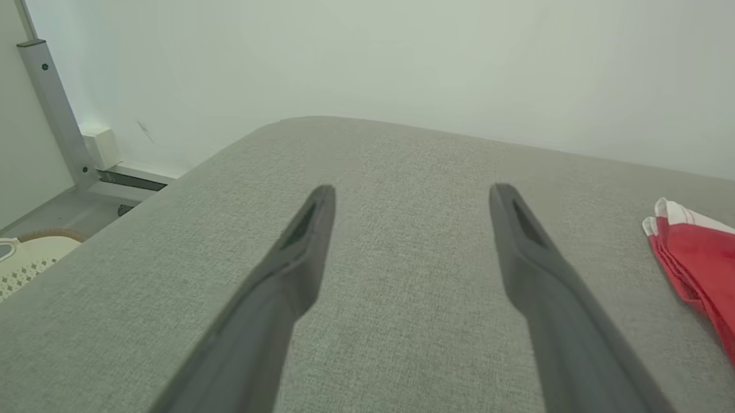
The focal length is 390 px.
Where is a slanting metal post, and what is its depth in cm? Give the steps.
Pixel: (34, 48)
Edges: (30, 40), (89, 187)
Size in the image = sqrt((89 - 30)^2 + (187 - 40)^2) = 158 px
Actual size ≈ 30.5 cm
Distance from the camera = focal length * actual size / size in the image = 390 * 30.5 / 158 = 75.3 cm
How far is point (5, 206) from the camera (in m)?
0.684
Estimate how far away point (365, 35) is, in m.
0.627
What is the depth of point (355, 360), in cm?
21.6
